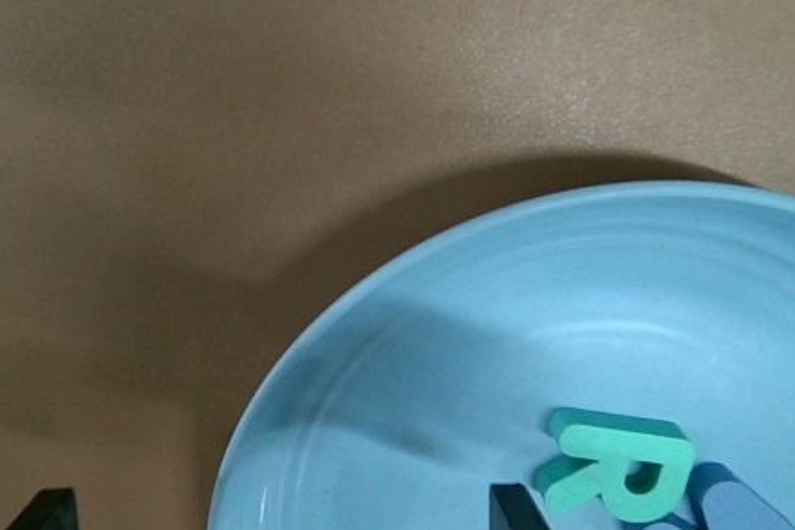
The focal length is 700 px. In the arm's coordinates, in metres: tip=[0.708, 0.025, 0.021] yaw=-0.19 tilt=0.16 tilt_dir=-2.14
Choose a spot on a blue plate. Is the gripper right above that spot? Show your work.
Blue plate: at (734, 313)
Spot straight below the gripper: (288, 475)
Offset right in the picture ≈ 0.105 m
Offset up in the picture ≈ 0.041 m
Picture right, in the arm's axes = (cos(yaw), sin(yaw)) = (cos(-0.19), sin(-0.19)) = (0.982, -0.189)
Picture up, in the arm's axes = (-sin(yaw), cos(yaw)) = (0.189, 0.982)
Move = offset right * picture right + offset up * picture up = 0.105 * (0.982, -0.189) + 0.041 * (0.189, 0.982) = (0.111, 0.020) m
Goal = tip + move = (0.708, 0.025) + (0.111, 0.020) = (0.819, 0.045) m
Length of the move = sqrt(0.111^2 + 0.020^2) = 0.113 m
Lined up (within 0.02 m)? 0.113 >= 0.02, so no
